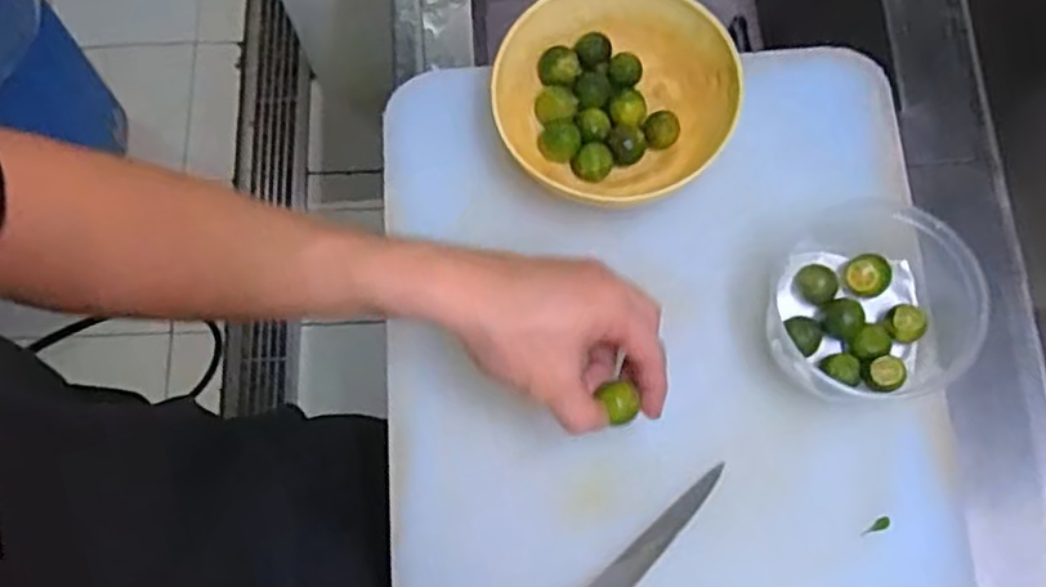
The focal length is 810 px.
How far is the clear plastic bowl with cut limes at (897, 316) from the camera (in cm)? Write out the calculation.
Endpoints: (767, 304), (990, 304)
Physical span ≈ 13.2 cm
Span in the image = 990 - 767 = 223 px
Depth = focal length * physical span / span in the image = 810 * 13.2 / 223 = 47.9 cm
